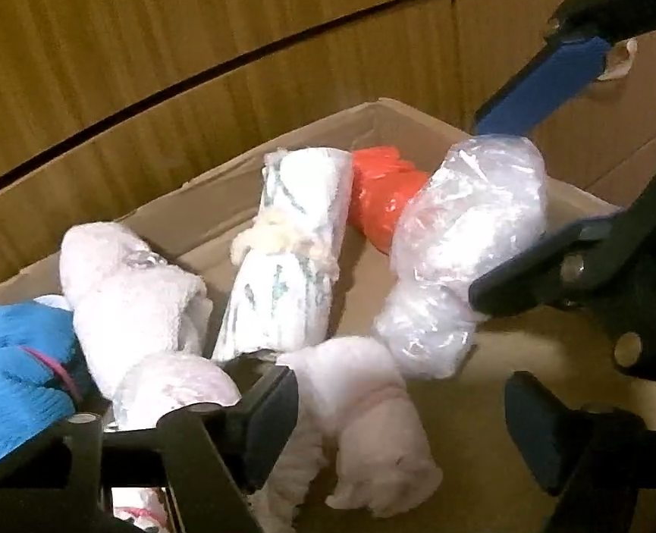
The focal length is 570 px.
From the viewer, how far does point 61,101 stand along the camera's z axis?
194mm

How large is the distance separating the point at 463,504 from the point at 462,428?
2.4cm

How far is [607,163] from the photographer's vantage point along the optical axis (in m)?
0.423

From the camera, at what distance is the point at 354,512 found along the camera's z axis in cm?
14.2

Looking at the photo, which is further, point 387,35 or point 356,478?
point 387,35

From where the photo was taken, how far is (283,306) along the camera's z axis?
171mm

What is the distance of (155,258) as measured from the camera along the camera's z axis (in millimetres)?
188

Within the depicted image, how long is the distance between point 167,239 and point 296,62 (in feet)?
0.305

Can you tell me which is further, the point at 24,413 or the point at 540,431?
the point at 24,413

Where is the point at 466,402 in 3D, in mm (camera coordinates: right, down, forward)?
(40, 41, 161)

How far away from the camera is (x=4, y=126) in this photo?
0.185 meters

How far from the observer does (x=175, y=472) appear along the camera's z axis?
82 millimetres

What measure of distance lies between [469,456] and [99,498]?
0.350ft

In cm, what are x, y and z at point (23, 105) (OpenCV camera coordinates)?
(-11.8, -5.9, 18.5)

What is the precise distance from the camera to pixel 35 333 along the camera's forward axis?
0.174 metres

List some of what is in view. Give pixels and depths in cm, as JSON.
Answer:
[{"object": "shallow brown cardboard box", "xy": [225, 186], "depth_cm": 23.4}, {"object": "blue ribbed knit roll", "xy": [17, 384], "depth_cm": 16.2}, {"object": "soft pale-pink towel roll", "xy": [369, 421], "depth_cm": 13.9}]

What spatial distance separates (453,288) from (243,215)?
11.6 centimetres

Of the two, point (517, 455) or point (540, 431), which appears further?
point (517, 455)
